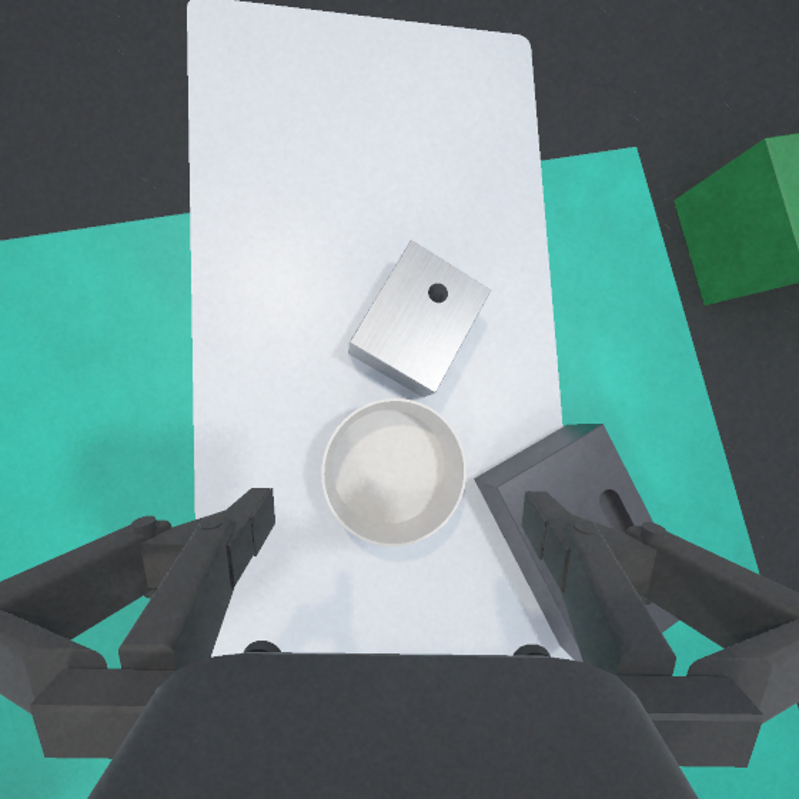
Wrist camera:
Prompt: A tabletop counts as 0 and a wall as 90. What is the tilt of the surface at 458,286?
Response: 0°.

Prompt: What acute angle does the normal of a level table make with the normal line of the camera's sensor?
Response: 10°.

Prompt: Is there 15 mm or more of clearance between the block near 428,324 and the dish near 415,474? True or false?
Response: False.

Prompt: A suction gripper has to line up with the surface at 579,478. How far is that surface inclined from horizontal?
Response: 0°.

